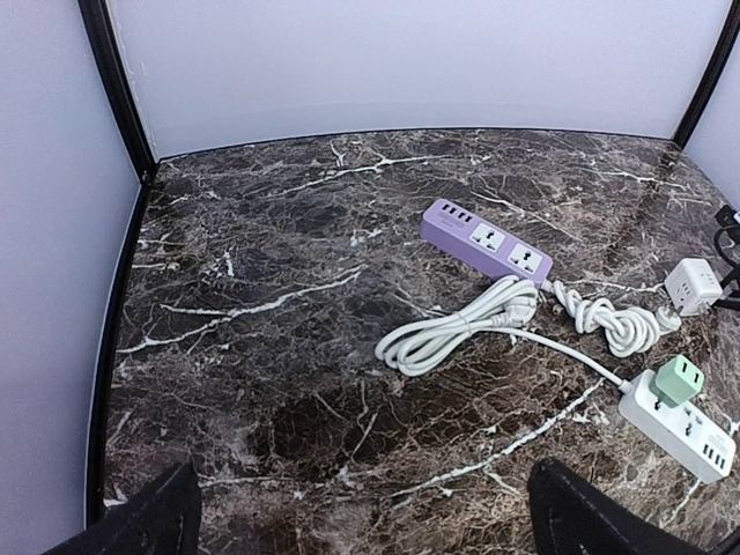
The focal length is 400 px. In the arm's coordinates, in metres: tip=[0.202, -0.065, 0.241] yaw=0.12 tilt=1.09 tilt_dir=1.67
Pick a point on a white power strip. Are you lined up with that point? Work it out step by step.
White power strip: at (682, 430)
Where the gripper would land if it went straight down: (356, 527)
Error right in the image ≈ 0.327 m
Error up in the image ≈ 0.041 m
Image right, in the arm's axes = (cos(yaw), sin(yaw)) = (cos(0.12), sin(0.12)) = (0.993, 0.120)
Image up, in the arm's axes = (-sin(yaw), cos(yaw)) = (-0.120, 0.993)
Move = error right × image right + error up × image up = 0.327 × (0.993, 0.120) + 0.041 × (-0.120, 0.993) = (0.320, 0.080) m
New position = tip + move = (0.202, -0.065) + (0.320, 0.080) = (0.522, 0.015) m
Length of the move = √(0.320² + 0.080²) = 0.330 m
Lined up (within 0.02 m)? 0.330 ≥ 0.02, so no
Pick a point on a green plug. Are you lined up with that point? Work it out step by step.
Green plug: at (676, 382)
Where the gripper would land if it went straight down: (356, 527)
Error right in the image ≈ 0.301 m
Error up in the image ≈ 0.083 m
Image right, in the arm's axes = (cos(yaw), sin(yaw)) = (cos(0.12), sin(0.12)) = (0.993, 0.120)
Image up, in the arm's axes = (-sin(yaw), cos(yaw)) = (-0.120, 0.993)
Move = error right × image right + error up × image up = 0.301 × (0.993, 0.120) + 0.083 × (-0.120, 0.993) = (0.289, 0.119) m
New position = tip + move = (0.202, -0.065) + (0.289, 0.119) = (0.491, 0.054) m
Length of the move = √(0.289² + 0.119²) = 0.313 m
Lined up (within 0.02 m)? 0.313 ≥ 0.02, so no
